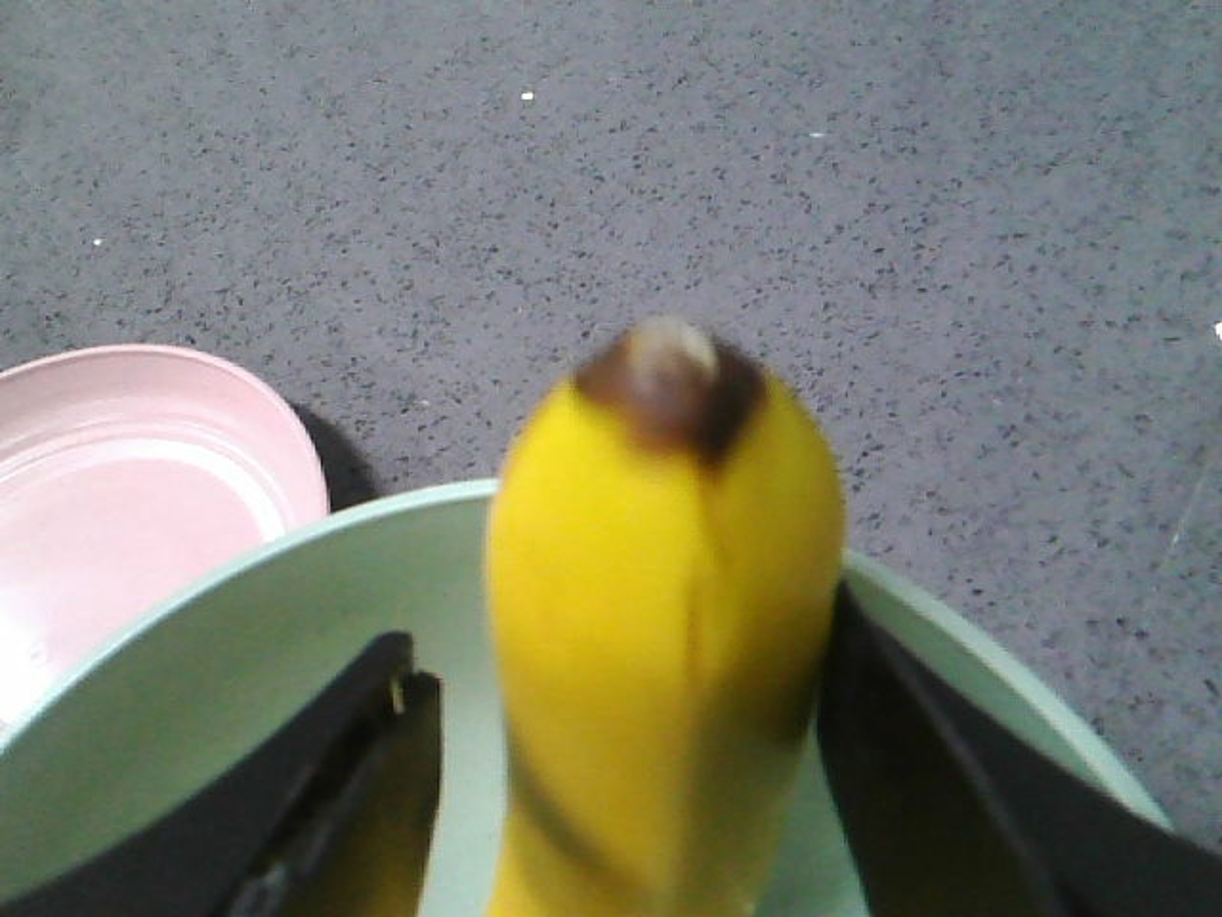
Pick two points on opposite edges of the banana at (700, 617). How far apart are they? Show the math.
True size: about 3.7 cm
Edge pixels: (491, 617), (831, 617)
Size in pixels = 831 - 491 = 340 px
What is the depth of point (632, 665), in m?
0.09
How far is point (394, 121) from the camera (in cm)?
41.3
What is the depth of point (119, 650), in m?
0.16
